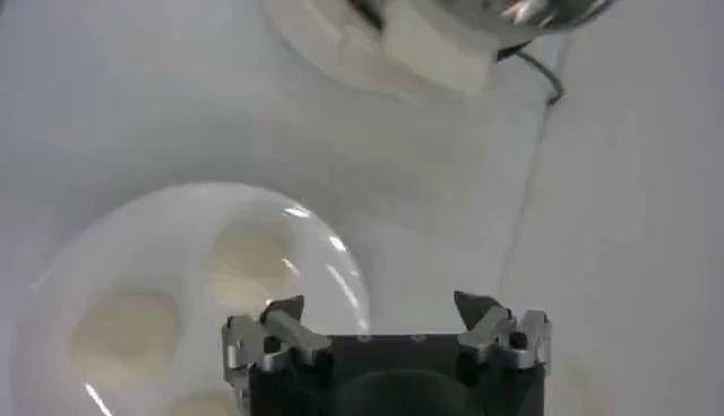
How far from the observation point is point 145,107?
13.01 inches

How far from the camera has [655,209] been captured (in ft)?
2.031

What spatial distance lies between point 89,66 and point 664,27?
2.660 feet

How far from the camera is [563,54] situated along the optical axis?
544mm

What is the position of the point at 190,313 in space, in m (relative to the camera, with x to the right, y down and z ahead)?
(-0.167, 0.096, 0.352)

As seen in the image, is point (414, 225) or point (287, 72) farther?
point (414, 225)

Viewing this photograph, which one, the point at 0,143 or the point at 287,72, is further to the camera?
the point at 287,72

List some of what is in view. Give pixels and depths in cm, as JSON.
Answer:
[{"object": "plate", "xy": [136, 244], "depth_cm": 32.5}]

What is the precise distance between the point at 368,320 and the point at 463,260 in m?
0.156

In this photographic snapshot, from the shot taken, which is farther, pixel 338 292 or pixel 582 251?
pixel 582 251

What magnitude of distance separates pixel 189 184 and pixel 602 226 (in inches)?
23.18

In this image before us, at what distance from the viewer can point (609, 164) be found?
0.571m

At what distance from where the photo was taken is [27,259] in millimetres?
300

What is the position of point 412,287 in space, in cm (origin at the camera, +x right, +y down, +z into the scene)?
(5.9, 9.2, 46.0)

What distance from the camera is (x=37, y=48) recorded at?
0.975ft

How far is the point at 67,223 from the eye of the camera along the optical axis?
31.0 cm

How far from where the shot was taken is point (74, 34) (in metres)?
0.307

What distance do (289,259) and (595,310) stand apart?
0.488 m
